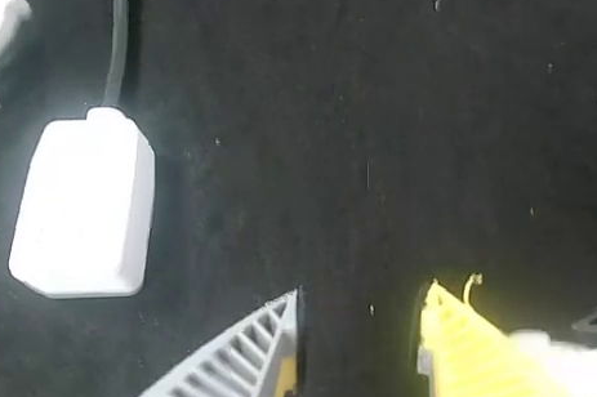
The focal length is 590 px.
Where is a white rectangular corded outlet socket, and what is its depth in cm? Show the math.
Pixel: (85, 204)
Opposite edges: (72, 296), (98, 107)
Size in the image = sqrt((98 - 72)^2 + (296 - 107)^2) = 191 px
Actual size ≈ 5.3 cm
Depth = focal length * actual size / size in the image = 590 * 5.3 / 191 = 16.4 cm
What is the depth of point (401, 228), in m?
0.17
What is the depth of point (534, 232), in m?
0.17
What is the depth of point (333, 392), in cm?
15.7
